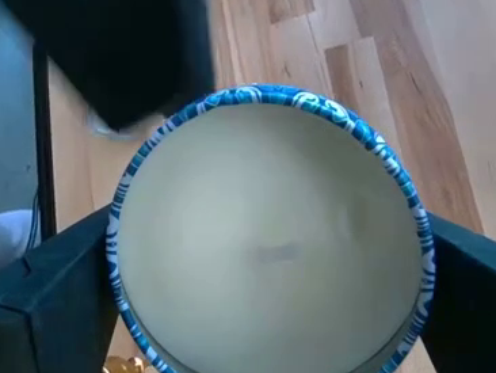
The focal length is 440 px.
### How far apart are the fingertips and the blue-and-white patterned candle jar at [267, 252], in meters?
0.021 m

